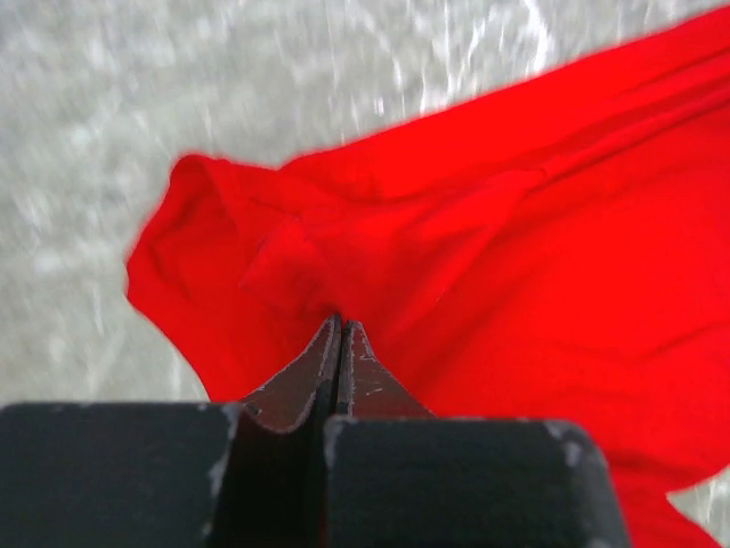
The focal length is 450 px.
Prompt: Could you work out the distance between the spot at pixel [686, 443] and the spot at pixel [39, 159] in m? Return JSON.
Response: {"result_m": 0.495}

Prompt: Could you work out the distance between the spot at pixel [668, 105] and the spot at pixel [243, 152] in m? Return JSON.
Response: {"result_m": 0.330}

Prompt: Could you work out the distance between the spot at pixel [569, 355] and the spot at pixel [81, 265] in m? Return JSON.
Response: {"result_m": 0.355}

